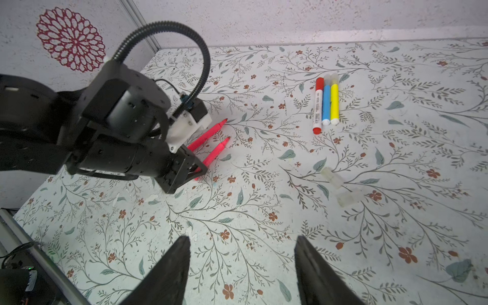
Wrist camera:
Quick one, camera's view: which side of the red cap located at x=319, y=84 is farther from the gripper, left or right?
Right.
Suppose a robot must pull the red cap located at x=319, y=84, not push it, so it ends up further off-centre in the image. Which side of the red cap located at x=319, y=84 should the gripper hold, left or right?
Right.
